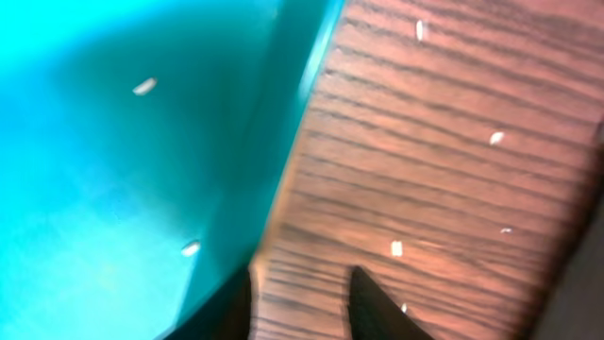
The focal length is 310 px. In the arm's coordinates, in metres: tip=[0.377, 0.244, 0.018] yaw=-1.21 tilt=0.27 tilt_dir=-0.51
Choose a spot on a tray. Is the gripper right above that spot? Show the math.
Tray: at (222, 203)
Going straight down, the gripper lands at: (287, 247)
Error right in the image: about -0.023 m
Error up in the image: about 0.019 m
Image right, in the arm's axes = (cos(yaw), sin(yaw)) = (cos(-1.21), sin(-1.21)) = (0.353, -0.936)
Image up, in the arm's axes = (-sin(yaw), cos(yaw)) = (0.936, 0.353)
Move = error right * image right + error up * image up = -0.023 * (0.353, -0.936) + 0.019 * (0.936, 0.353) = (0.010, 0.028) m
Target = tip + move = (0.377, 0.244) + (0.010, 0.028) = (0.387, 0.272) m
Length of the move = sqrt(0.010^2 + 0.028^2) = 0.030 m
Lined up (within 0.02 m)? 0.030 >= 0.02, so no
